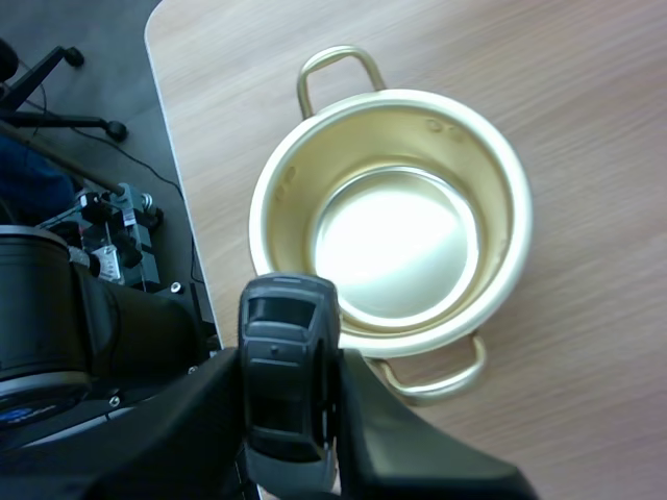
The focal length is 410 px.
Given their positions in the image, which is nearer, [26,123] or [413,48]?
[413,48]

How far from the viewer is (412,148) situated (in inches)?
11.59

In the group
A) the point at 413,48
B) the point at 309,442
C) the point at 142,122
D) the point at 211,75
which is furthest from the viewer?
the point at 142,122

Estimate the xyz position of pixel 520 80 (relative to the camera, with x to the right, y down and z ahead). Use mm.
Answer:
(147, -138, 319)

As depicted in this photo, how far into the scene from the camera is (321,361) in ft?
0.345

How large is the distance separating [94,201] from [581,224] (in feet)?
2.978

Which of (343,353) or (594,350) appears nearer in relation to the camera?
(343,353)

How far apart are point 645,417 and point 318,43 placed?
38.1 cm

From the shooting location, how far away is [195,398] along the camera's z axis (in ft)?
0.277

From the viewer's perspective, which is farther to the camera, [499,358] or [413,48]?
[413,48]

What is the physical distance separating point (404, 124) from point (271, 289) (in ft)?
0.665

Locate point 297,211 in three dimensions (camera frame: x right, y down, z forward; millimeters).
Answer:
(-28, -31, 294)

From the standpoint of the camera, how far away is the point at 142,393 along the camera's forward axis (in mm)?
275

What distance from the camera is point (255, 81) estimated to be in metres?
0.375

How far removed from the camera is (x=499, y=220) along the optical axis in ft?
0.785

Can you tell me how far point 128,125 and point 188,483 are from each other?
1438 mm

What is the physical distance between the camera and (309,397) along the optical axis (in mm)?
102

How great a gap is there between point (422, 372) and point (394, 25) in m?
0.298

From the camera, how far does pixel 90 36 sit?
1427mm

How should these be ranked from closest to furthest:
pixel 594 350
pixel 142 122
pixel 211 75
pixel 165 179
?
pixel 594 350 → pixel 211 75 → pixel 165 179 → pixel 142 122

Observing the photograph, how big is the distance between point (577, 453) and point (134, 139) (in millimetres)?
1367

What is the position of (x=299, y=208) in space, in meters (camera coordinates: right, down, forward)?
(-0.027, -0.033, 0.296)

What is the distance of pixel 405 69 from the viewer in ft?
1.129
